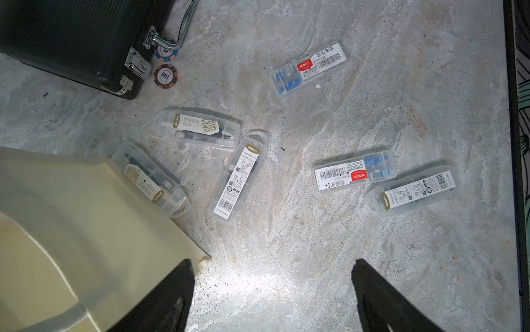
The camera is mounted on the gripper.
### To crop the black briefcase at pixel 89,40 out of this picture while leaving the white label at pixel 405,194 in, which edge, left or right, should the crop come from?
Left.

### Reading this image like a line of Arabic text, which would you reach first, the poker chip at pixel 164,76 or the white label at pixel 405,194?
The white label.

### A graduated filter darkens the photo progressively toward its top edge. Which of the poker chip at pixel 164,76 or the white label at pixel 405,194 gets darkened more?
The poker chip.

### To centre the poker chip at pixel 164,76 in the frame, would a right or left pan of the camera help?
Left.

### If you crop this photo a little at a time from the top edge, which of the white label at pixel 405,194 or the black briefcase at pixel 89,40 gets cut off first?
The black briefcase.

